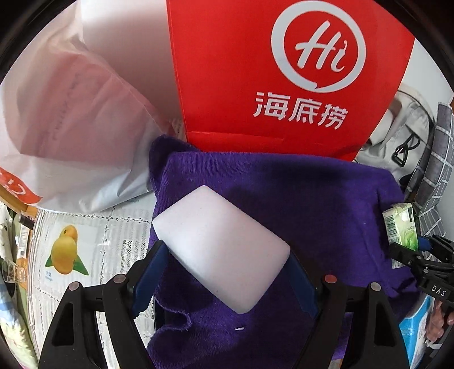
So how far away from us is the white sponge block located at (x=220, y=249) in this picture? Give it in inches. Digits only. 3.5
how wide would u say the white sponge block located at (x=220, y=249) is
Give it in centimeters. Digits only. 4.7
